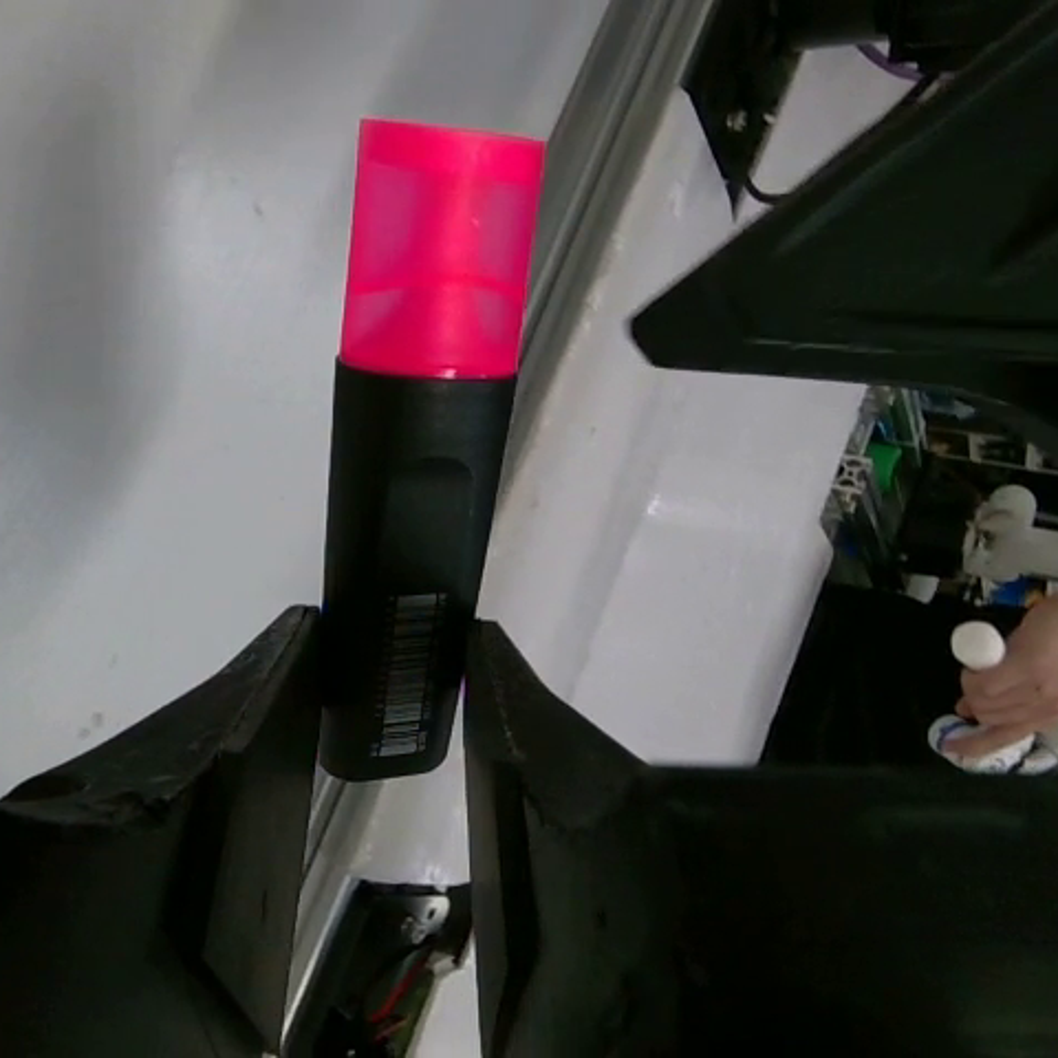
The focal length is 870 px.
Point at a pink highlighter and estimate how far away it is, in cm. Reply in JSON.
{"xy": [448, 197], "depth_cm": 11.1}
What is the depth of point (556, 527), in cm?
43.7
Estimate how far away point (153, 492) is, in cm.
25.8
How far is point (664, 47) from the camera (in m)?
0.42
